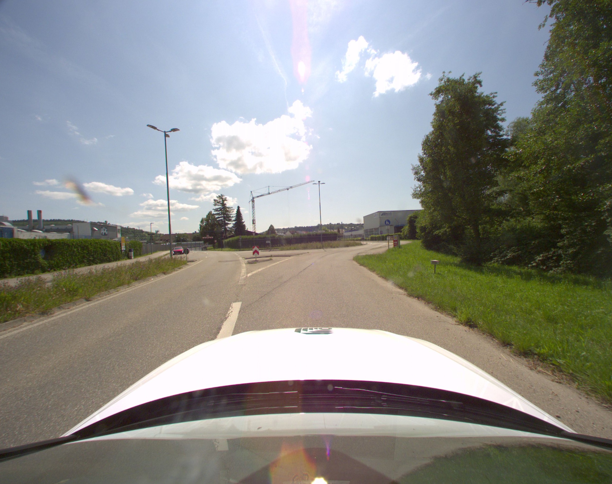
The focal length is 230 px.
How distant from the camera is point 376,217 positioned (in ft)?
246

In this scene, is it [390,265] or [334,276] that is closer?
[334,276]

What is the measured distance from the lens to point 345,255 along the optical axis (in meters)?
22.8

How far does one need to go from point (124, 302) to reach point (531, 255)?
1905cm

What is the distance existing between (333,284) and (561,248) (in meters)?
13.3

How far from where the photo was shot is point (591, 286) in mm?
7388

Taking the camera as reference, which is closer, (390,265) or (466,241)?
(390,265)

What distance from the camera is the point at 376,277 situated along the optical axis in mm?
9213

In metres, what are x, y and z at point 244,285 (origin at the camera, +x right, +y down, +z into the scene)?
(-2.40, 1.60, 8.36)

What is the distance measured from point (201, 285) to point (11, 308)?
4.40 metres

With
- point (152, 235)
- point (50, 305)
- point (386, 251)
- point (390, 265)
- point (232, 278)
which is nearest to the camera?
point (50, 305)

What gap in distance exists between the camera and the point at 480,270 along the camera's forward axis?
10.4 meters

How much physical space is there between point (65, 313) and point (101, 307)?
666 millimetres

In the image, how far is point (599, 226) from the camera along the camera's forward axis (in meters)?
10.1

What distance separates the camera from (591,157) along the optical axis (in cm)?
991

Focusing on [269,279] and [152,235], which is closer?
[269,279]

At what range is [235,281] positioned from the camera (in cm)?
911

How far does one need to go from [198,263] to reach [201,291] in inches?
550

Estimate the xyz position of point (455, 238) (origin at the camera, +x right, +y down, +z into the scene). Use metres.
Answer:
(14.26, -0.21, 22.56)

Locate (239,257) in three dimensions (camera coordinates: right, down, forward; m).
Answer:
(-7.69, 1.85, 24.97)

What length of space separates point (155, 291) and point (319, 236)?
40.4 meters

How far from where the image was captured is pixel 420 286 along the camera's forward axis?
6.35 metres

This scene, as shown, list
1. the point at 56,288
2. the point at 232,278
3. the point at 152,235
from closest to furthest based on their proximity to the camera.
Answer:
the point at 56,288, the point at 232,278, the point at 152,235
